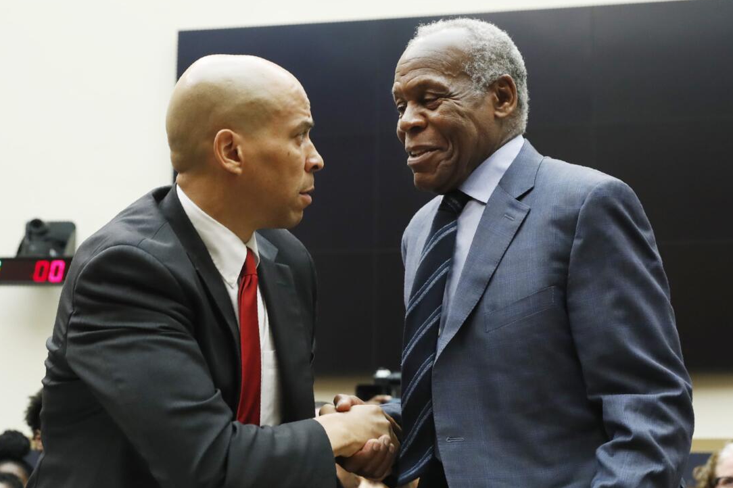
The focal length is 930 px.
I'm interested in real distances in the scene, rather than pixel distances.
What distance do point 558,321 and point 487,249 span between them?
20cm

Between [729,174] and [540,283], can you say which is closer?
[540,283]

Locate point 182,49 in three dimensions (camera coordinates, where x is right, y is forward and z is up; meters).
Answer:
(-1.38, 6.92, 1.46)

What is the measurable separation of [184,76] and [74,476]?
75 cm

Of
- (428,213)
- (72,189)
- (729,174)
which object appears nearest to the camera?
(428,213)

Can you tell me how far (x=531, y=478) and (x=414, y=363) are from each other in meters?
0.33

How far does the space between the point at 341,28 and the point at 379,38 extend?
30cm

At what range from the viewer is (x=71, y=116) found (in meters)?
7.21

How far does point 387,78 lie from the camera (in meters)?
6.50

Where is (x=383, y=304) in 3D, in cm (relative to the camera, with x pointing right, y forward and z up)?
(11, 628, -41)

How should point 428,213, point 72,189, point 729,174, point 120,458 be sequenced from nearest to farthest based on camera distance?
point 120,458
point 428,213
point 729,174
point 72,189

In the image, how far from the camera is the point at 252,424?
1669 mm

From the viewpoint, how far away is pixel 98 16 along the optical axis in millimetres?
7275

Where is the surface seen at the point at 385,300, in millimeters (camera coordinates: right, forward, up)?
(130, 6283, -381)

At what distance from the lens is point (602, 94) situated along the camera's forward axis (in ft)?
20.4

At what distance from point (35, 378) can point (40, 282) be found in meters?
0.77

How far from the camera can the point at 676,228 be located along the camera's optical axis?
5989 mm

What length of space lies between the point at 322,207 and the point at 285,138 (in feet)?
15.3

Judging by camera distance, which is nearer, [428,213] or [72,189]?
[428,213]

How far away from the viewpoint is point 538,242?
1.74 m

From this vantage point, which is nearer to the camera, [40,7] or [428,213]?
[428,213]

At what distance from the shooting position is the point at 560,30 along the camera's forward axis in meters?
6.31

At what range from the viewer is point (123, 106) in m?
7.15
